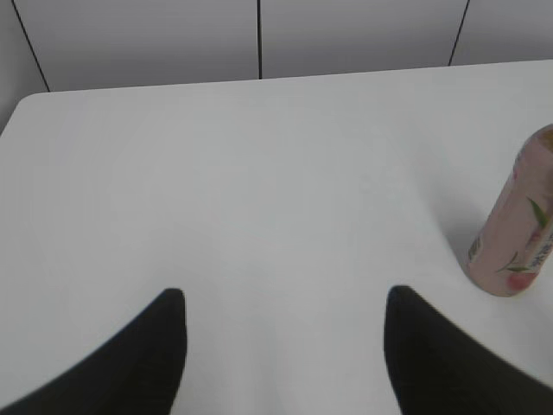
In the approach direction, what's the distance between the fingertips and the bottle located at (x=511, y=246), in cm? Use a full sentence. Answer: Depth-wise, along the approach, the bottle located at (x=511, y=246) lies in front of the fingers by 24.0 cm.
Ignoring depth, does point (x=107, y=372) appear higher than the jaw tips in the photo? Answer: No.
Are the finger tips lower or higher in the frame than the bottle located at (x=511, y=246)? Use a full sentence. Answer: In the frame, the finger tips appear lower than the bottle located at (x=511, y=246).
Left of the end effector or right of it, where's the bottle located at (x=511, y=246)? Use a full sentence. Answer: Relative to the gripper, the bottle located at (x=511, y=246) is on the right.
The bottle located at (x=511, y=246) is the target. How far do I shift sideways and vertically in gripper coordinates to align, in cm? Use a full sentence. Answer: The alignment correction needed for the bottle located at (x=511, y=246) in gripper coordinates is 20.4 cm right and 10.5 cm down.
